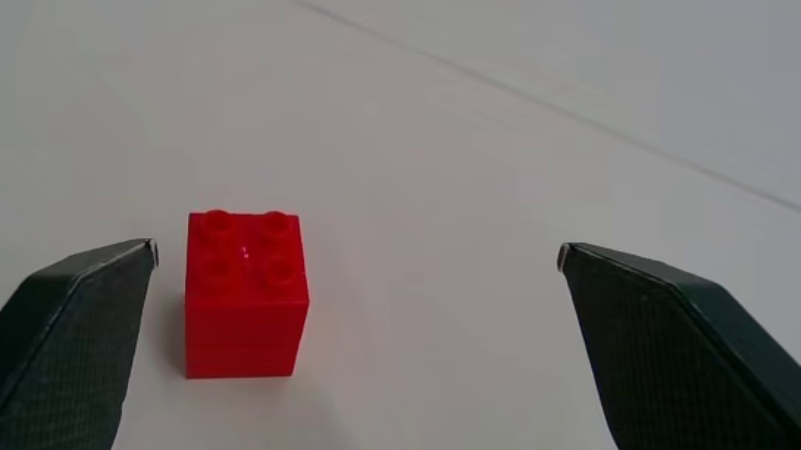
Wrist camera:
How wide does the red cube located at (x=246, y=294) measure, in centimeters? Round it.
about 3 centimeters
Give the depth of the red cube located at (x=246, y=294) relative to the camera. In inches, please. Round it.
about 6 inches
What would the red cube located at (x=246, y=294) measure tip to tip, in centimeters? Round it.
about 5 centimeters
